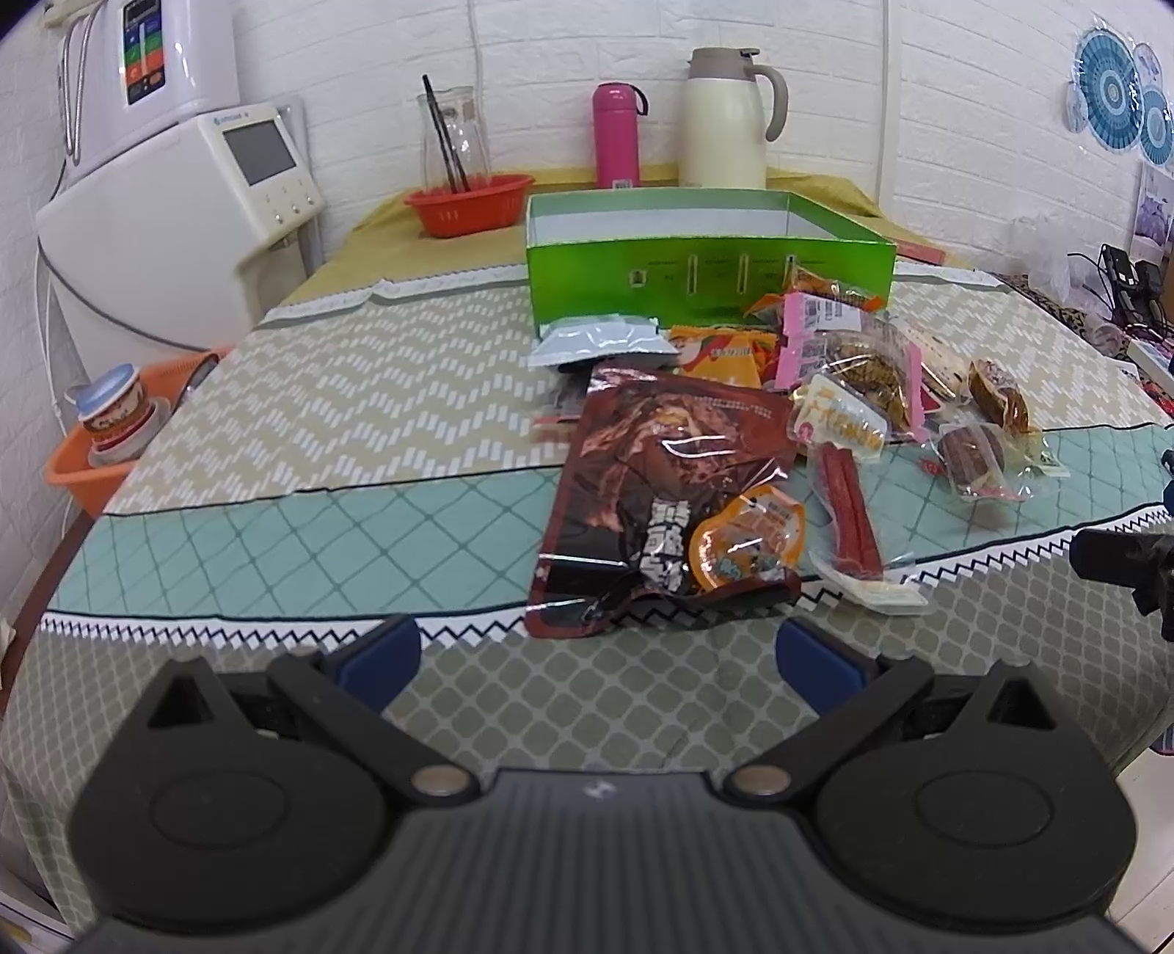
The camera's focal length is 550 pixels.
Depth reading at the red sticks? About 0.214 meters.
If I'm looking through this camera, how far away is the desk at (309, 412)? Estimated at 0.315 meters.
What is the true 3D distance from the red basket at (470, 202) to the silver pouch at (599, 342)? Roughly 0.461 meters.
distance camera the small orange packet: Maybe 0.188 meters.
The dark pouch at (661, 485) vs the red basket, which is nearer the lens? The dark pouch, I think.
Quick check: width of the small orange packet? 0.043 meters or so.
